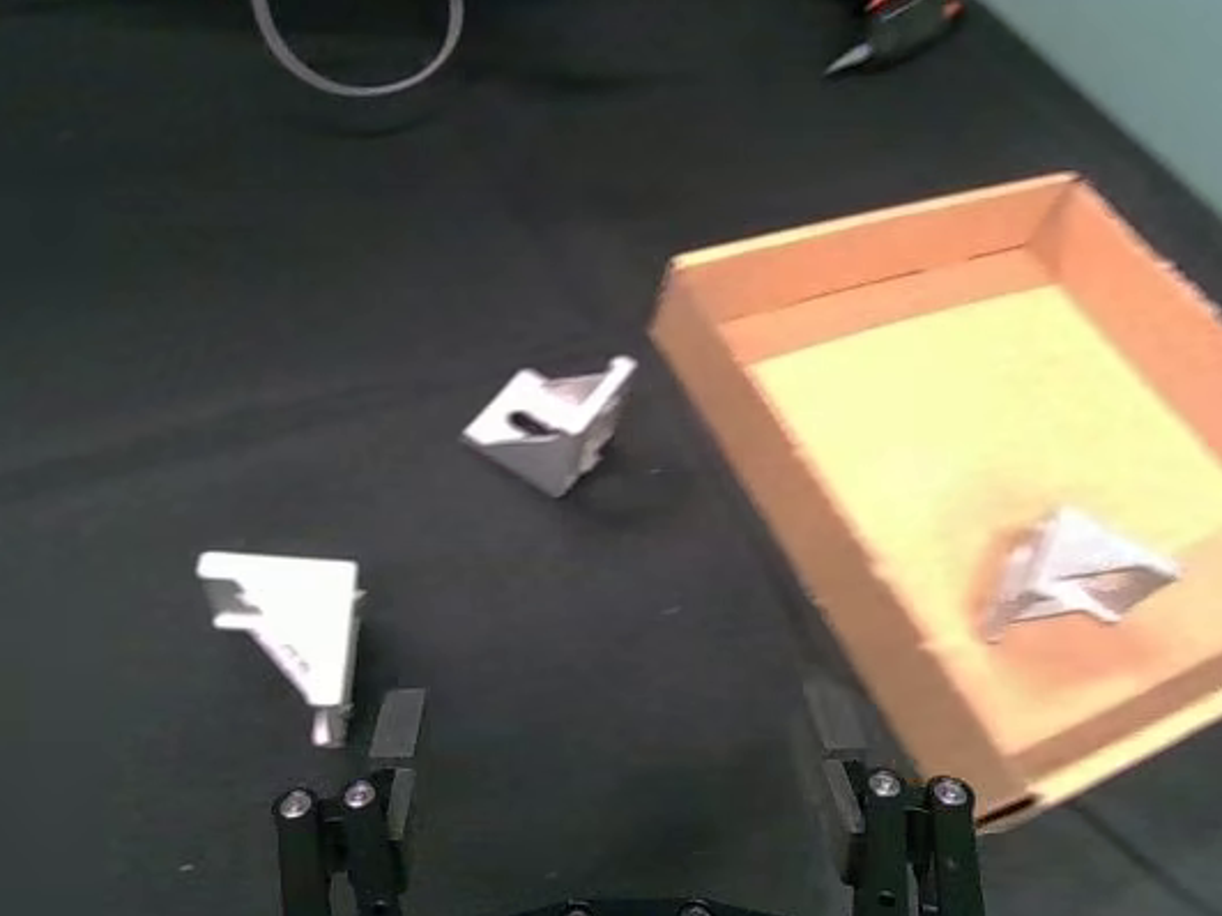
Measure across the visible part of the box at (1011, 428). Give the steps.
Actual span ≈ 20.4 cm
Opposite edges: (881, 212), (1193, 730)
Apparent span = √((1193 - 881)² + (730 - 212)²) = 605 px
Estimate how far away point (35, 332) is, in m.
0.312
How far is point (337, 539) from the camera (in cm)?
28.3
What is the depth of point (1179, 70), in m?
0.725
